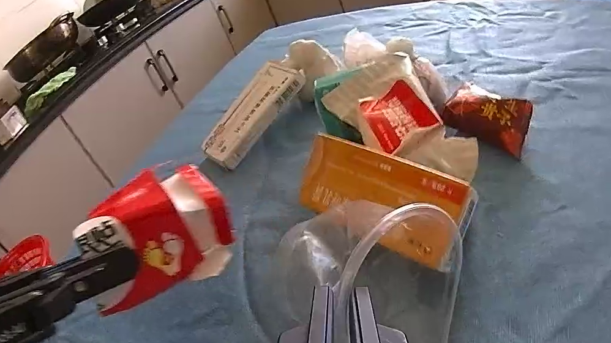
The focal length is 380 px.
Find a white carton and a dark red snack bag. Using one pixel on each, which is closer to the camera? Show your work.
White carton: at (274, 84), depth ≈ 33.7 cm
Dark red snack bag: at (482, 114), depth ≈ 24.2 cm
Depths: 24.2 < 33.7
Closer to the camera: dark red snack bag
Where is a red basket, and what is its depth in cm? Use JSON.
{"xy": [29, 255], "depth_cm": 38.2}
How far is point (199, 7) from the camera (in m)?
1.213
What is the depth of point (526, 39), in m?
0.351
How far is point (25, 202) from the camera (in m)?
0.698
